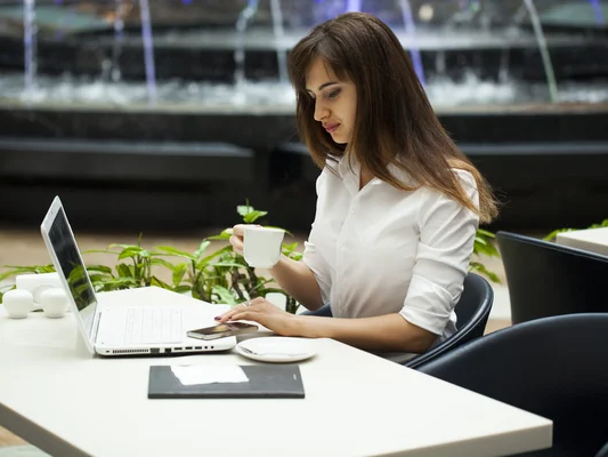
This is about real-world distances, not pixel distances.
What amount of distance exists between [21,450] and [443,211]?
1642mm

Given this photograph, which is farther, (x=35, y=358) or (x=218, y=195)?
(x=218, y=195)

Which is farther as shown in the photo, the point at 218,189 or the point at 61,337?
the point at 218,189

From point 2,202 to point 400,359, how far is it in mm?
4971

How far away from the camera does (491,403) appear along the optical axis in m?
1.80

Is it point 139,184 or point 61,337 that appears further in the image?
point 139,184

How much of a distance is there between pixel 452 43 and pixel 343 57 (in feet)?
23.9

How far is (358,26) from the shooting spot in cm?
238

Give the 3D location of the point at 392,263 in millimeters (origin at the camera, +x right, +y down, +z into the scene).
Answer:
(195, 76, 2425)

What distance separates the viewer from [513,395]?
7.24ft

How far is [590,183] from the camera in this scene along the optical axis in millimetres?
6748

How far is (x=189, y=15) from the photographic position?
1035 centimetres

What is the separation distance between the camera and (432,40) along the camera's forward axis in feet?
31.7

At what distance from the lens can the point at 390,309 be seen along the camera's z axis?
2.47 meters

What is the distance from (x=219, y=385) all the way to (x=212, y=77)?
7.04 meters

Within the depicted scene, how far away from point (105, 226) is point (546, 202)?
2699 millimetres

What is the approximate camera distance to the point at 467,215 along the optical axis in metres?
2.36

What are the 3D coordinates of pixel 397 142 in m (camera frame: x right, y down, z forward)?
(0.20, -0.19, 2.41)

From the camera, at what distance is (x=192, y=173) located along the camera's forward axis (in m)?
6.46

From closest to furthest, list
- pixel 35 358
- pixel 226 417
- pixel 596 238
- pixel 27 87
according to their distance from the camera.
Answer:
pixel 226 417 < pixel 35 358 < pixel 596 238 < pixel 27 87

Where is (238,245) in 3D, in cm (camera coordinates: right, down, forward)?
(-14, 4, 243)

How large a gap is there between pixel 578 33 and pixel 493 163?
155 inches

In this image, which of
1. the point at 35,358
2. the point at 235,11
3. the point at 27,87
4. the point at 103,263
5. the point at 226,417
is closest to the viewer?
the point at 226,417
